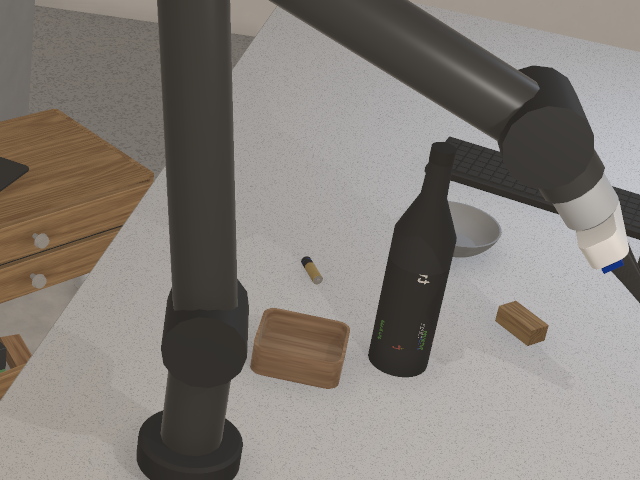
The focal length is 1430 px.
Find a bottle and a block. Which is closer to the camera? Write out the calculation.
Bottle: at (416, 274), depth ≈ 169.1 cm
Block: at (521, 323), depth ≈ 187.2 cm
Compare the depths: 169.1 < 187.2
Answer: bottle
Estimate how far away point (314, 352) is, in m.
1.778
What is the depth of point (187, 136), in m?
1.329
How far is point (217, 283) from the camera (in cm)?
141.5
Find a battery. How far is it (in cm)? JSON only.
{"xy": [311, 270], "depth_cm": 192.8}
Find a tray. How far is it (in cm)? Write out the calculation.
Pixel: (300, 348)
Endpoints: (255, 338), (344, 357)
Size in the image = √((344 - 255)² + (357 - 338)²) = 91 px
Actual size ≈ 11.5 cm
Depth = focal length × actual size / size in the image = 1430 × 11.5 / 91 = 180.7 cm
